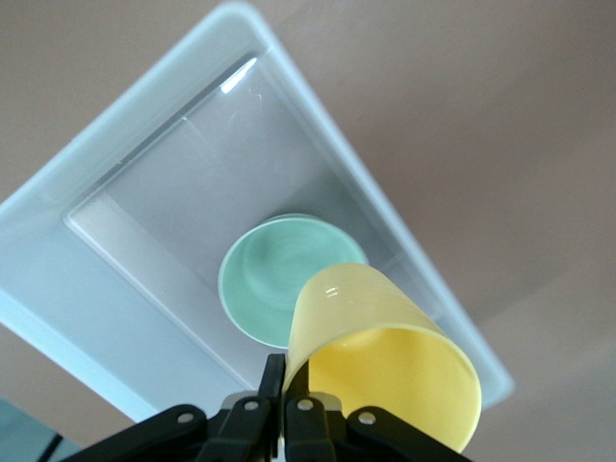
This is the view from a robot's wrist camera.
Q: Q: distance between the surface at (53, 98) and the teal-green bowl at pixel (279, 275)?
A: Roughly 228 mm in a straight line.
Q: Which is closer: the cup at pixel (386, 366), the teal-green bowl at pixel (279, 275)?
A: The cup sits closer.
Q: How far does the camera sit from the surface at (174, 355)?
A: Estimated at 360 mm.
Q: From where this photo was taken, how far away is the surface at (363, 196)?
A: The surface at (363, 196) sits about 320 mm away.
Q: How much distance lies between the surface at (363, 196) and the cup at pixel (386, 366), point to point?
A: Roughly 155 mm.
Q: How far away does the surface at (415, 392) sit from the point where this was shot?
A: Maybe 182 mm.
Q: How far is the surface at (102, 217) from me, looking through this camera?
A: That's 317 mm.
